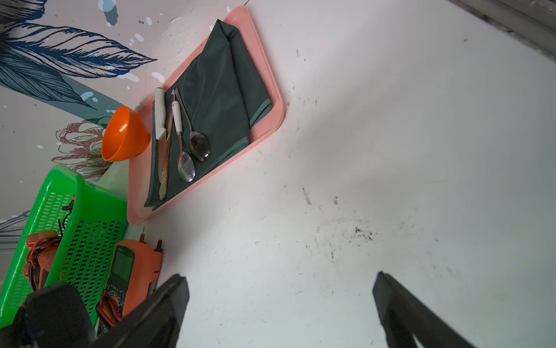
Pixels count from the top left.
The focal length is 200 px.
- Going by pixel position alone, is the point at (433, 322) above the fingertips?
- No.
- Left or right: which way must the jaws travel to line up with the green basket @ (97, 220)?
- Left, as far as I can tell.
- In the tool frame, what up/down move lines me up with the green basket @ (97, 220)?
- It's 14.5 centimeters down.
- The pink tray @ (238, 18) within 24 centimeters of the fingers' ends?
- no
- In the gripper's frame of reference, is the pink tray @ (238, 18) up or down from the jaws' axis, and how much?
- Go 16.3 centimeters up.
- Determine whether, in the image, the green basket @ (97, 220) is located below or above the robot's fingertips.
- In the image, the green basket @ (97, 220) is above the robot's fingertips.
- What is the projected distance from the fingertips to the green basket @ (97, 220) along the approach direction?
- 21.6 centimeters forward.
